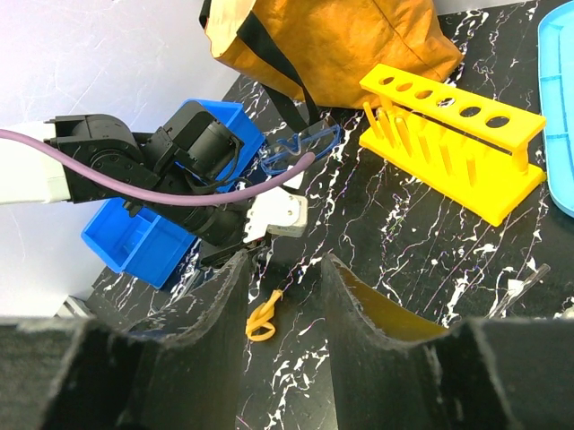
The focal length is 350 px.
end effector lateral offset to the tan bag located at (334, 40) = Right by 0.064 m
remaining gripper advance to the tan bag = 0.418 m
